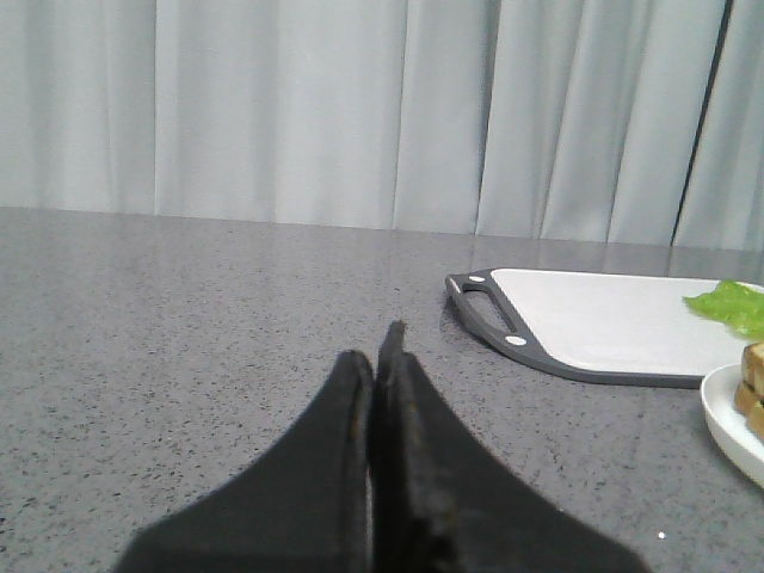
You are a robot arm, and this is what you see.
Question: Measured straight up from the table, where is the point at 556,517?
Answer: 13.3cm.

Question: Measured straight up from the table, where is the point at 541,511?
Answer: 13.3cm.

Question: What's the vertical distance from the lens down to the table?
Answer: 17.7cm.

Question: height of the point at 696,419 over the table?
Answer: 0.0cm.

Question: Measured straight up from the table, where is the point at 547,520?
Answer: 13.4cm.

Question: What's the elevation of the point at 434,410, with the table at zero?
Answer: 12.8cm.

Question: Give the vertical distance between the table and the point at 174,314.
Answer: 0.0cm.

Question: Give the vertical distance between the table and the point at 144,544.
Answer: 13.5cm.

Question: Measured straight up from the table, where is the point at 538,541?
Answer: 13.5cm.

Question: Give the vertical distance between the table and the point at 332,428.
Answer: 12.8cm.

